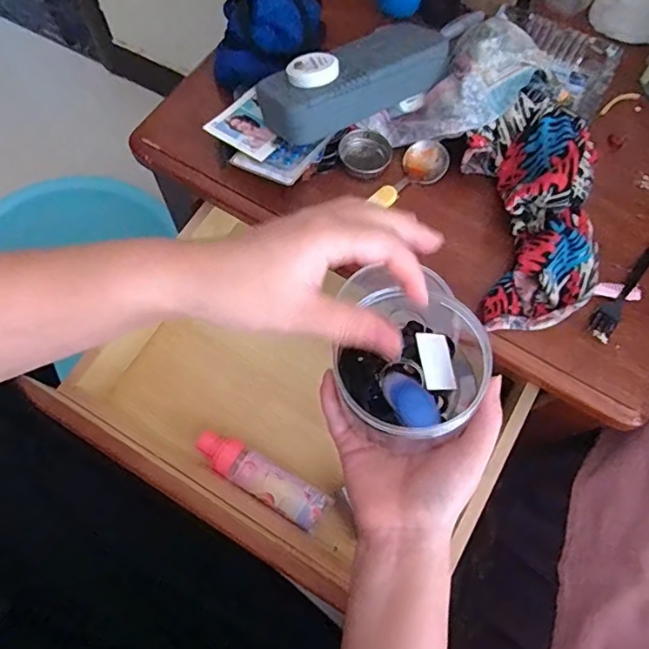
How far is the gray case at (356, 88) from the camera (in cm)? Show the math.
Edge pixels: (263, 122), (449, 43)
Physical span ~ 16.2 cm
Span in pixels = sqrt((449 - 263)**2 + (122 - 43)**2) = 202 px
Focal length ~ 510 px
Distance from the camera = focal length * physical span / span in pixels = 510 * 16.2 / 202 = 40.9 cm
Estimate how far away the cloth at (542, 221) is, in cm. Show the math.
Edge pixels: (532, 81), (540, 329)
Physical span ~ 20.1 cm
Span in pixels = sqrt((540 - 532)**2 + (329 - 81)**2) = 248 px
Distance from the camera = focal length * physical span / span in pixels = 510 * 20.1 / 248 = 41.3 cm
